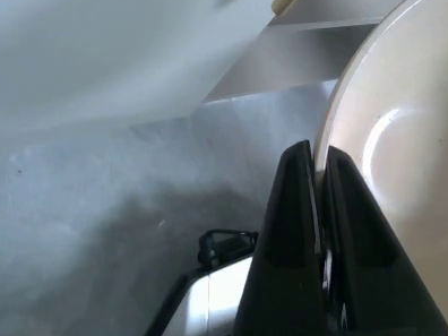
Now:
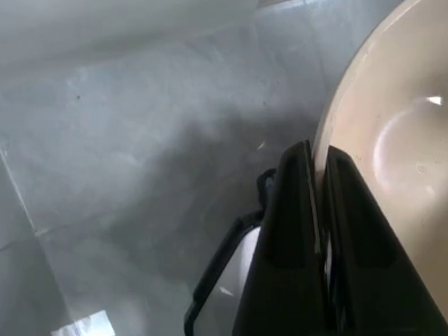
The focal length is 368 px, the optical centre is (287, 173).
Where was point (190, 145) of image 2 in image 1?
[127, 216]
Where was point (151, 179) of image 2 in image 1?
[86, 249]
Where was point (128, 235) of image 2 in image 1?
[56, 308]
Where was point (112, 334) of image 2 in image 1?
out of view
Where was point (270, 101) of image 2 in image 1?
[202, 178]
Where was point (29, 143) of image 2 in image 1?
out of view
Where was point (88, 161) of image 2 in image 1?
[22, 232]
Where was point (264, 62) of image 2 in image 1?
[196, 146]
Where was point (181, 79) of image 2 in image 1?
[123, 158]
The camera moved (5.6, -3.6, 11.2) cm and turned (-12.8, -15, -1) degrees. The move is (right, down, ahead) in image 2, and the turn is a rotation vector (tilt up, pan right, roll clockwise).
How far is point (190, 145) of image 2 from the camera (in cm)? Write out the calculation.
Same point in image 1: (127, 216)
Lens distortion: small
Without the rotation = (127, 216) rotated by (12.8, 15, 1) degrees = (232, 131)
Parallax in x = 232 - 190 = 42 px
Pixels from centre = 232 - 287 = -55 px
Depth = (focal length * move right - pixels from centre * move ahead) / parallax = (368 * 5.6 - (-55) * 11.2) / 42 = (2060.8 - (-616)) / 42 = 2676.8 / 42 = 63.7 cm
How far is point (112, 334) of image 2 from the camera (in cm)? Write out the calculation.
Same point in image 1: out of view, so can't triangulate
Depth: about 69.1 cm
